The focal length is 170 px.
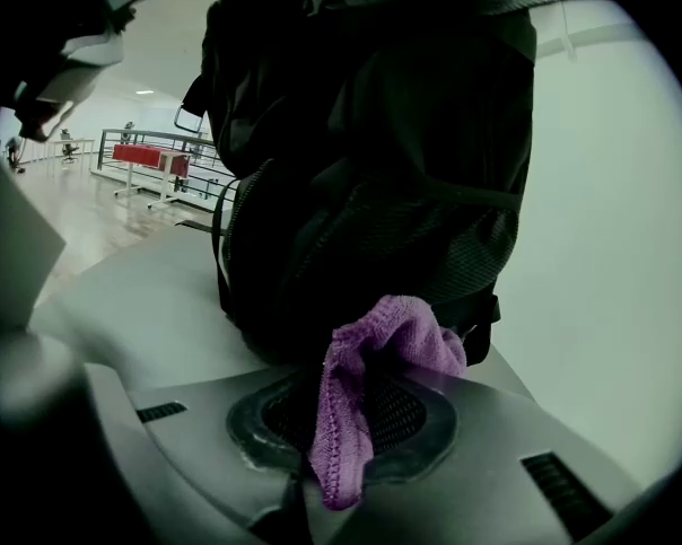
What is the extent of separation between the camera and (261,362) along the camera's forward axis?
143 mm

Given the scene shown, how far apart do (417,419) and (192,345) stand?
19.0cm

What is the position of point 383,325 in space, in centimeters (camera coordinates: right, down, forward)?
(2.2, 2.8, 8.7)

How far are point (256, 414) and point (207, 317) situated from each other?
0.17 m

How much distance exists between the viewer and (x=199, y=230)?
0.932 ft

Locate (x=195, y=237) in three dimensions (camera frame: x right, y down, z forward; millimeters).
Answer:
(-273, -66, 264)

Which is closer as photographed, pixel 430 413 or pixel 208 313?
pixel 430 413

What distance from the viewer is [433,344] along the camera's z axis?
9.1 cm

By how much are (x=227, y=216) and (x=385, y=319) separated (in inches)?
17.47

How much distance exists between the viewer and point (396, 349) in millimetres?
90

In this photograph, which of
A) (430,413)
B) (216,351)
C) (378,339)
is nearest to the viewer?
(430,413)

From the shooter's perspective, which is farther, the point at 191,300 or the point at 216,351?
the point at 191,300

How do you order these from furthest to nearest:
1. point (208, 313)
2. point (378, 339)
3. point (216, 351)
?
1. point (208, 313)
2. point (216, 351)
3. point (378, 339)

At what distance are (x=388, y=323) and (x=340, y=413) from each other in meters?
0.06

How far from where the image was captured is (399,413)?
6.2cm

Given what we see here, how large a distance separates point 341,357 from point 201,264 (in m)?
0.26

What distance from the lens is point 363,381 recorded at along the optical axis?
87 millimetres

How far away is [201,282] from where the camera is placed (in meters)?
0.20

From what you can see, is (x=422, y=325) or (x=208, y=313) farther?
(x=208, y=313)

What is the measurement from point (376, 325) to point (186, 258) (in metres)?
0.29

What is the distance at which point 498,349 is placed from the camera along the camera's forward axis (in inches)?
14.15

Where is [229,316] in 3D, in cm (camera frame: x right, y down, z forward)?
(-12.8, 5.0, 17.5)

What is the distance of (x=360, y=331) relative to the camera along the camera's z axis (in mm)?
89
